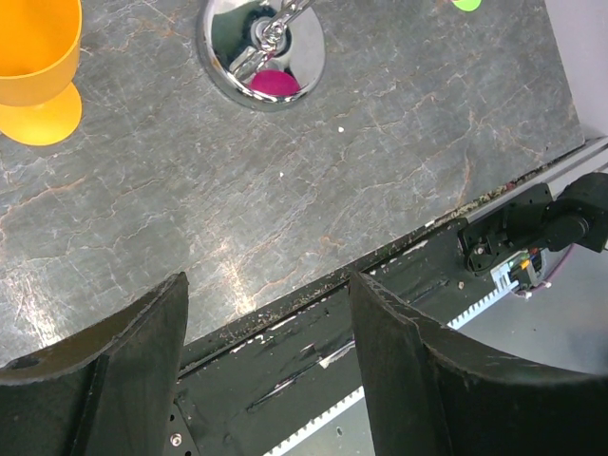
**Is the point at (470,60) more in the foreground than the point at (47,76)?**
no

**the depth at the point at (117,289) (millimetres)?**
368

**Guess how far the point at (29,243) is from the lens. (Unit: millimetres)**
337

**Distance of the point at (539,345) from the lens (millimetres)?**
632

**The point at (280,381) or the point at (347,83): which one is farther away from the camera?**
point at (347,83)

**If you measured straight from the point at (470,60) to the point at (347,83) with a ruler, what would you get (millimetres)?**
223

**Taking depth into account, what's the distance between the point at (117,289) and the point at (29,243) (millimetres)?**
83

